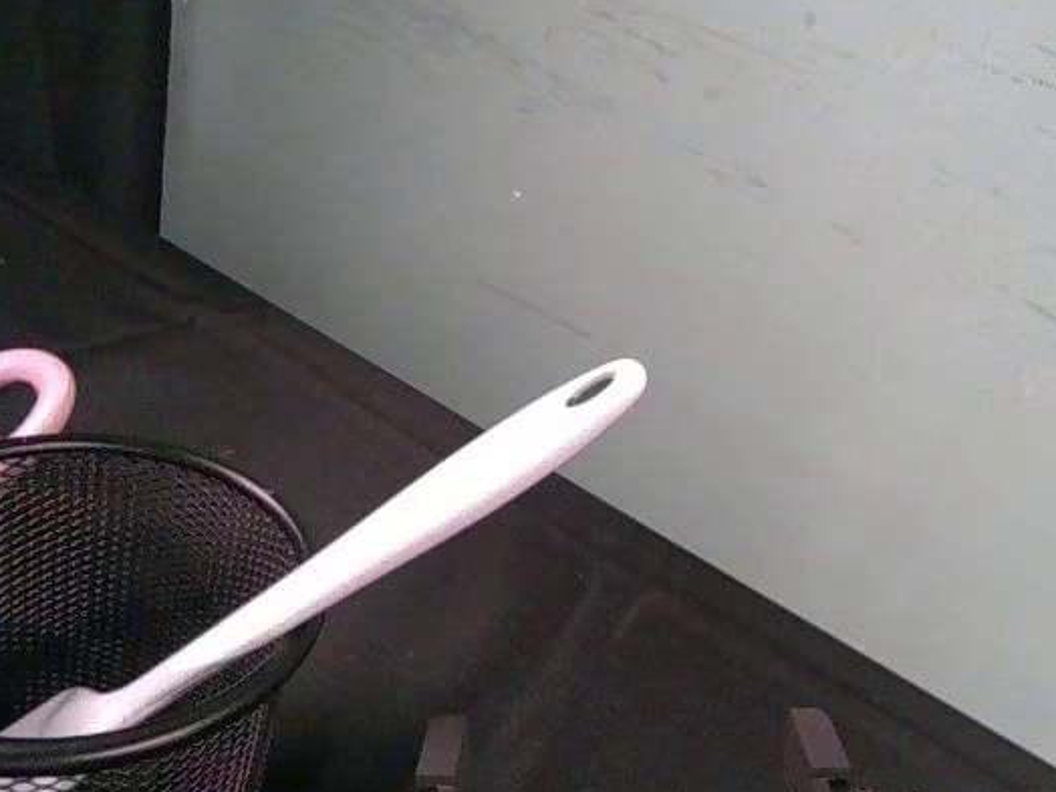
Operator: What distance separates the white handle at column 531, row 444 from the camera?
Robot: Roughly 0.145 m.
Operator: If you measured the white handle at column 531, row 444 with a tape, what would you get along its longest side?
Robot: That's around 0.130 m.
